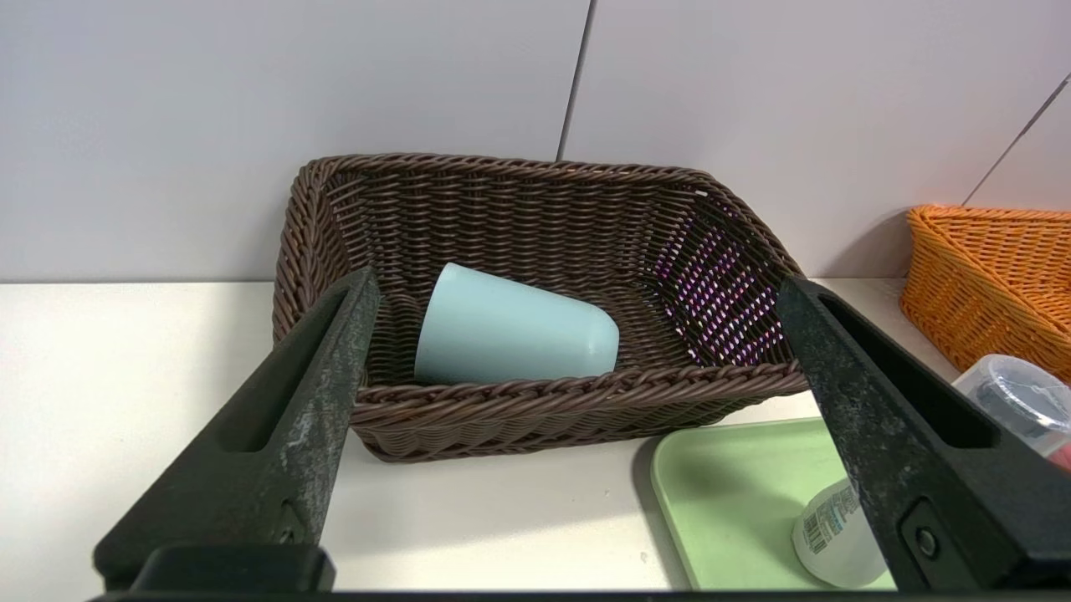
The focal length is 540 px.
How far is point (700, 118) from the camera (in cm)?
37.8
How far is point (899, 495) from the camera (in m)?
0.082
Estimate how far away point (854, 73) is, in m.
0.378
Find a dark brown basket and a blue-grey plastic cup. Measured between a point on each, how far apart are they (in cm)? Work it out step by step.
Dark brown basket: pixel (633, 237), depth ~ 42.1 cm
Blue-grey plastic cup: pixel (507, 331), depth ~ 28.4 cm
Gap in the image plane ~ 11.3 cm
Depth gap = 42.1 - 28.4 = 13.7 cm
Total distance = sqrt(gap in the image plane**2 + depth gap**2) = sqrt(11.3**2 + 13.7**2) = 17.8 cm
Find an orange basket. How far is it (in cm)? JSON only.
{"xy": [987, 291], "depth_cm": 40.4}
